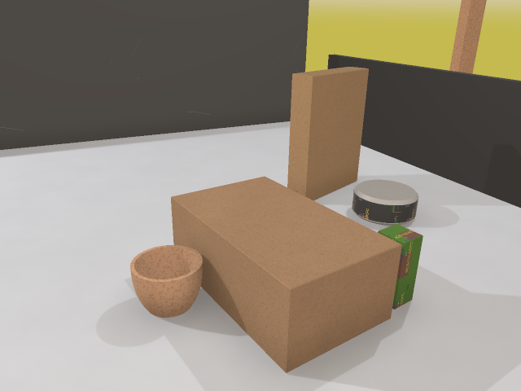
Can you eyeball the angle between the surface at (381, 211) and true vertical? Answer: 0°
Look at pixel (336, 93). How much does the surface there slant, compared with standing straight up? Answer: 0°
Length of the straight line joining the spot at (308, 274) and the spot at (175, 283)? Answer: 11.7 cm
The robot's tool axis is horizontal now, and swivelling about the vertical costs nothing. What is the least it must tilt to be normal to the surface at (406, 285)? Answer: 0°
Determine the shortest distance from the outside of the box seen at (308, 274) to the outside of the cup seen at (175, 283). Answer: 0.5 cm
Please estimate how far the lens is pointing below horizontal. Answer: 22°
